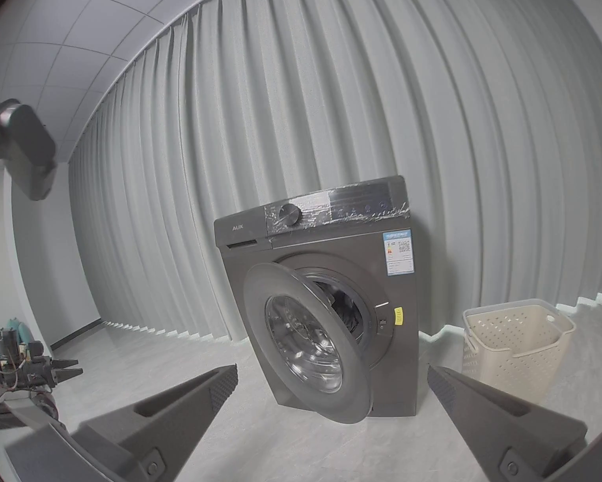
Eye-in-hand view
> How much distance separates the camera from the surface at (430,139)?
Its depth is about 840 millimeters.
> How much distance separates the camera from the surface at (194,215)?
Its depth is about 1330 millimeters.
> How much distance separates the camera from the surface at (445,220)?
Its depth is about 889 millimeters.
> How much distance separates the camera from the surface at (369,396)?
Its depth is about 301 millimeters.
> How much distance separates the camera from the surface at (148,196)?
Its depth is about 1533 millimeters.
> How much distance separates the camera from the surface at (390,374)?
Its depth is about 526 millimeters.
